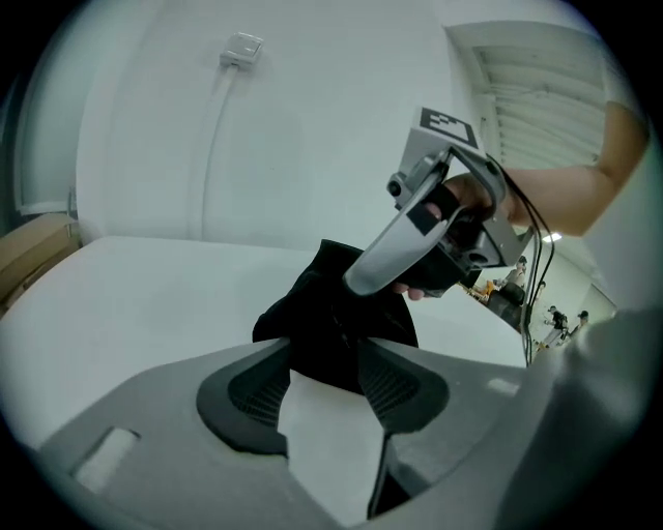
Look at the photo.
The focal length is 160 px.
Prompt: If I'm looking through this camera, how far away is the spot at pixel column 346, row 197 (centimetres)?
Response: ~53.4 centimetres

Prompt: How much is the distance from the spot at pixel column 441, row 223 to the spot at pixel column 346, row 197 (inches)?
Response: ~19.3 inches

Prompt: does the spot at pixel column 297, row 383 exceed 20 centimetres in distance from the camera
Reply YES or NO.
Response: NO

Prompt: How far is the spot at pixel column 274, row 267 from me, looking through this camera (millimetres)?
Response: ~331 millimetres

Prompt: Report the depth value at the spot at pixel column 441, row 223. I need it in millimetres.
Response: ~92 millimetres

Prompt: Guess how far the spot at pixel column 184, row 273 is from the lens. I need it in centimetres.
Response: ~21.4 centimetres

